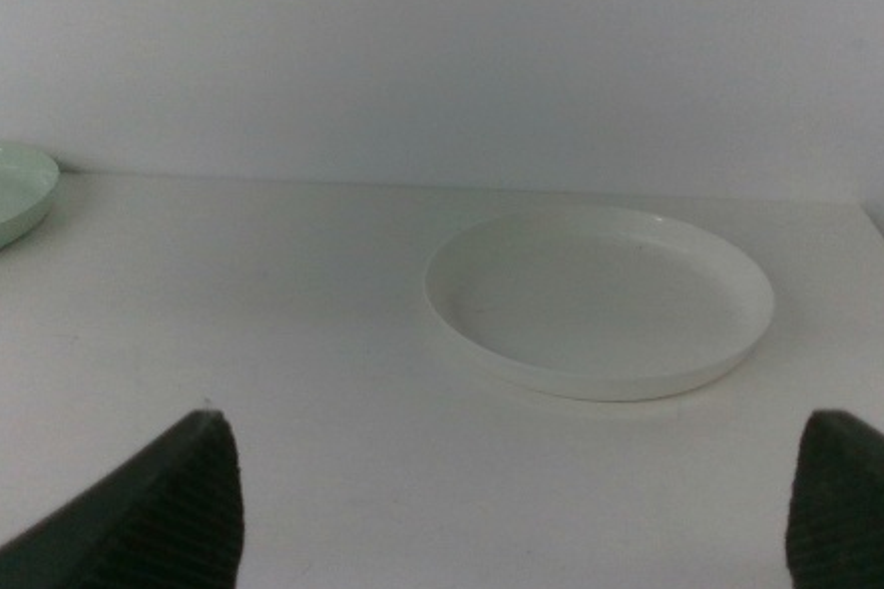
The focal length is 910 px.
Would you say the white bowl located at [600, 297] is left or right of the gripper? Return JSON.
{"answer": "right"}
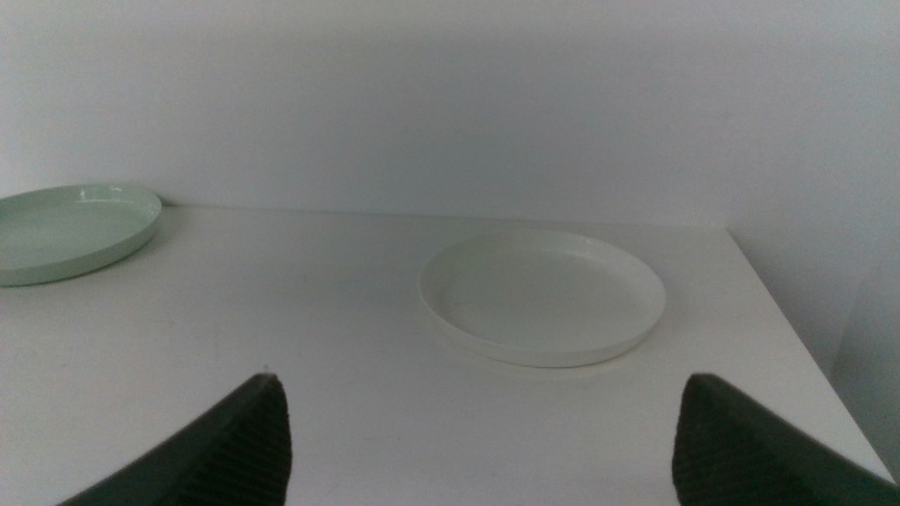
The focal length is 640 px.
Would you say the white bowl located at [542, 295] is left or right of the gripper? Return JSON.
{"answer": "right"}
